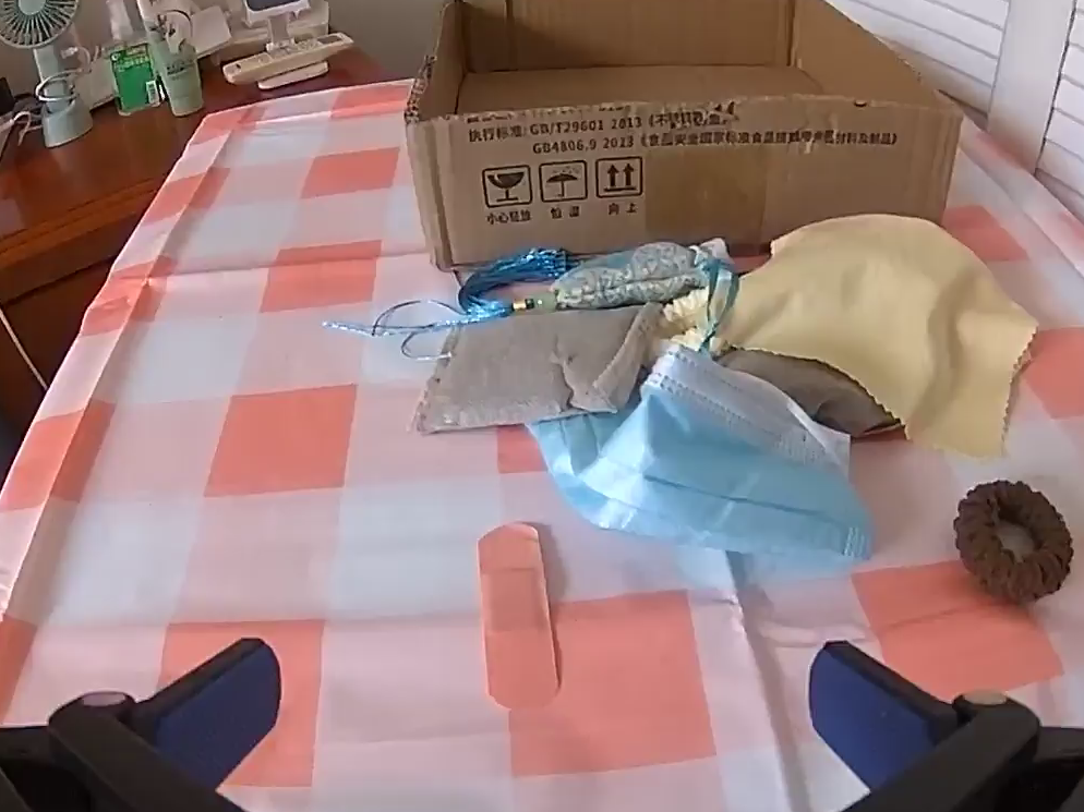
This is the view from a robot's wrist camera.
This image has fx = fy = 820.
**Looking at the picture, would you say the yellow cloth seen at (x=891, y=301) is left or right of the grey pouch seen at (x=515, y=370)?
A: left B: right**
B

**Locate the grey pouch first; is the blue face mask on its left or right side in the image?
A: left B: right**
B

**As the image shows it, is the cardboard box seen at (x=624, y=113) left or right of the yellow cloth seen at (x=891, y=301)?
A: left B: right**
A

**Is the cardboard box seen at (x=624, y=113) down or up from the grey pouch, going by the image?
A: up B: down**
A

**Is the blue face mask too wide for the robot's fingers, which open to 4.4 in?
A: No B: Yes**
A

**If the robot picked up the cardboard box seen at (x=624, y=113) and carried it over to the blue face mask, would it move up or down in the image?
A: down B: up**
A

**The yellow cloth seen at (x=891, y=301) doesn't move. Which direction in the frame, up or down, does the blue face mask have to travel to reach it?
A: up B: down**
A

